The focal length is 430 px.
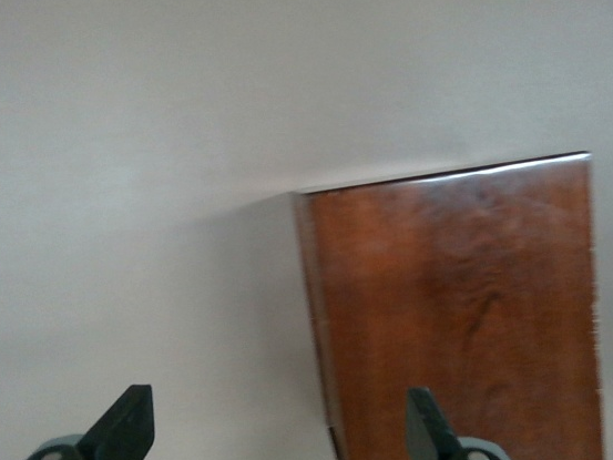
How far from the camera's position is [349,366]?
38.2 centimetres

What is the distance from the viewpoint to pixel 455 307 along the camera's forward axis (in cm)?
38.6

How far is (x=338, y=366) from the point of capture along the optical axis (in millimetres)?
381

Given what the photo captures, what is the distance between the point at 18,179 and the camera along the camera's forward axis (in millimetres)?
544

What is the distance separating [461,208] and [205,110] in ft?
1.14

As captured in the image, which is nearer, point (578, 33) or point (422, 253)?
point (422, 253)

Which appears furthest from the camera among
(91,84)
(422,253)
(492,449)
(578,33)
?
(578,33)

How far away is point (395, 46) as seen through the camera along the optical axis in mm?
570

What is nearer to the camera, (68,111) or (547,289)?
(547,289)

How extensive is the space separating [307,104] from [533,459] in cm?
47.4

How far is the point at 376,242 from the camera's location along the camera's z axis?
14.73 inches

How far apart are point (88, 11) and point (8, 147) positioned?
0.20 m

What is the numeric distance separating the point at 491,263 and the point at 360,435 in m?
0.20

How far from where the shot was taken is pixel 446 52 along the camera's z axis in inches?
22.72

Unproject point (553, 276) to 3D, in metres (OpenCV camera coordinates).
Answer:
(0.228, 0.043, 0.392)

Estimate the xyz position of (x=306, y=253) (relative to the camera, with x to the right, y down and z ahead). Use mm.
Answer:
(0, 26, 473)

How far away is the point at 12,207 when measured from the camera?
21.52 inches

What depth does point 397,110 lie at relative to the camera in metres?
0.58

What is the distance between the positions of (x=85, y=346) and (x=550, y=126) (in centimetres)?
70.6

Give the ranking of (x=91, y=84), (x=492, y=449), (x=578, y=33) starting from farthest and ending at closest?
(x=578, y=33)
(x=91, y=84)
(x=492, y=449)

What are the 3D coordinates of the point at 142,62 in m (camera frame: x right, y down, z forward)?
(-0.206, -0.210, 0.544)

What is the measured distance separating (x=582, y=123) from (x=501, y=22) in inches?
7.14
